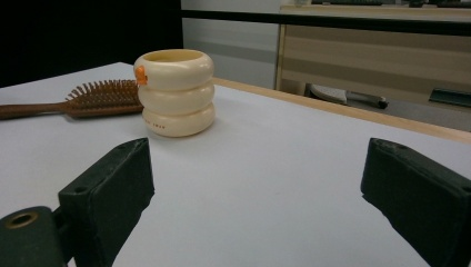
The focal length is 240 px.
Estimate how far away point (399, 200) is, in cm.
8.0
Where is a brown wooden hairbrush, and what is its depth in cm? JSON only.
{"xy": [83, 100], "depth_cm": 37.4}
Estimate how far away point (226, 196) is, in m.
0.231
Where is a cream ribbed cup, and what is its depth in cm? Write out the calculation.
Pixel: (177, 92)
Opposite edges: (139, 97), (214, 88)
Size in pixels = √((214 - 139)² + (97 - 88)²) = 76 px
Real size ≈ 9.6 cm
Distance = focal length × real size / size in pixels = 240 × 9.6 / 76 = 30.3 cm
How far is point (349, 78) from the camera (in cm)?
134.2
